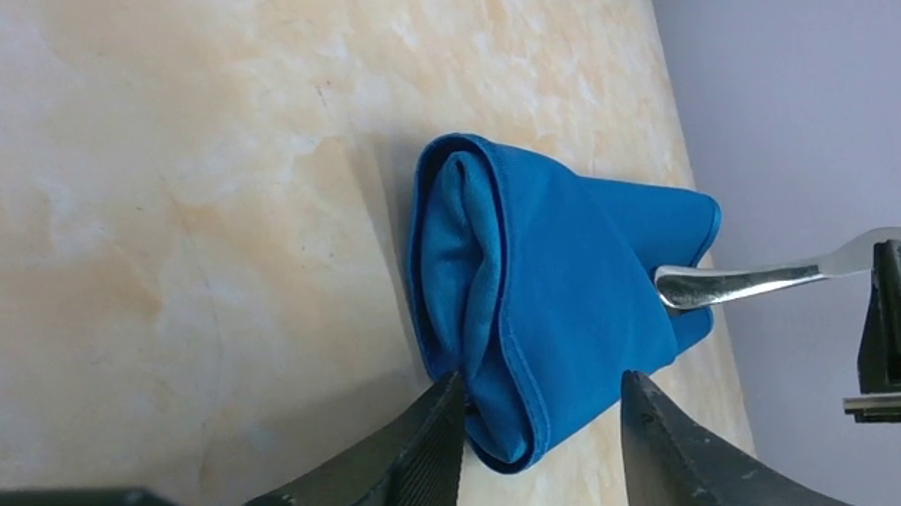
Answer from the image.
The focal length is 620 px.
Input: What's the distance from the claw tips to the cloth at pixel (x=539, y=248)? [millimetres] Tell me briefly.
Output: The cloth is 43 millimeters away.
Input: Is the blade right of the gripper or left of it? Tell me briefly.
Output: Right.
Input: How far forward along the gripper's axis does the blade sit relative to the gripper's fingertips? [millimetres] Tell me briefly.
Output: That'd be 156 millimeters.
